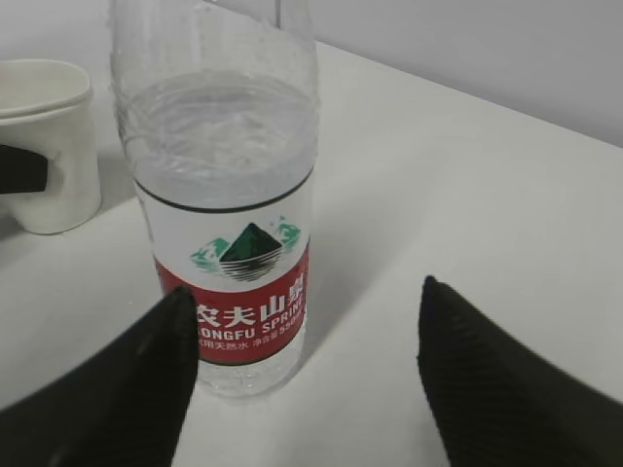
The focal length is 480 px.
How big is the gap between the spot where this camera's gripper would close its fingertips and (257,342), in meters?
0.085

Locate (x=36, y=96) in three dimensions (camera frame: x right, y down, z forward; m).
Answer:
(-0.164, -0.071, 0.286)

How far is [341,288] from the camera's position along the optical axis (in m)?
0.284

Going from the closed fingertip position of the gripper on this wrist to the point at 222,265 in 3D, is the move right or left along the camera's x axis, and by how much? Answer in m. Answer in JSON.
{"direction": "left", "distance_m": 0.030}

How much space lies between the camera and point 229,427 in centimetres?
22.1

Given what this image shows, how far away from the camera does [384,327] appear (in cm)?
26.5

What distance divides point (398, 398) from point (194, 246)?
138 mm

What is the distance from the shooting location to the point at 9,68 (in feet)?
0.909

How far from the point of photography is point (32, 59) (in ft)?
0.932

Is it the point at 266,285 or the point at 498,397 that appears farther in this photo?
the point at 266,285

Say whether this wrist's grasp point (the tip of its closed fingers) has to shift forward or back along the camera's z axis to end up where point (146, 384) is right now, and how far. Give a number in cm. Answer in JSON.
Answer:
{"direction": "back", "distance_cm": 3.5}

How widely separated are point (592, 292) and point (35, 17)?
623 mm

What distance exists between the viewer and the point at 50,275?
0.926 feet

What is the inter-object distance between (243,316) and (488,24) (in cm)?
37.6

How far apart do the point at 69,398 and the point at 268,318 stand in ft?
0.395

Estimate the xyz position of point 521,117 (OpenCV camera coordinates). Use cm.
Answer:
(19.1, -9.1, 44.1)

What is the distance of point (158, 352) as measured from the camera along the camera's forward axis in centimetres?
9.1

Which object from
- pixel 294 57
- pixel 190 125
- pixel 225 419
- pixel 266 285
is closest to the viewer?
pixel 190 125

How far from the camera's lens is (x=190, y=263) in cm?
16.4

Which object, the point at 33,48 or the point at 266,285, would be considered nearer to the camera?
the point at 266,285

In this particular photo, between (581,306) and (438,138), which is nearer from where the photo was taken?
(581,306)

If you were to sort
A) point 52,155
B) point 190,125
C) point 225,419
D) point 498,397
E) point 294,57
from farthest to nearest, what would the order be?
point 294,57 > point 52,155 > point 225,419 > point 190,125 > point 498,397

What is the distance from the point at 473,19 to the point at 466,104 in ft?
0.247

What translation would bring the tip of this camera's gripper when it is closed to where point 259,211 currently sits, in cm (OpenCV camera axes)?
(-1.6, -2.7, 3.1)

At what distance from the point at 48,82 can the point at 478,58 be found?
1.198 feet

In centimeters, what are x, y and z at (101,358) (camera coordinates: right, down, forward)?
(-3.7, 2.5, 8.5)

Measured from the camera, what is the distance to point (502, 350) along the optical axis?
3.42 inches
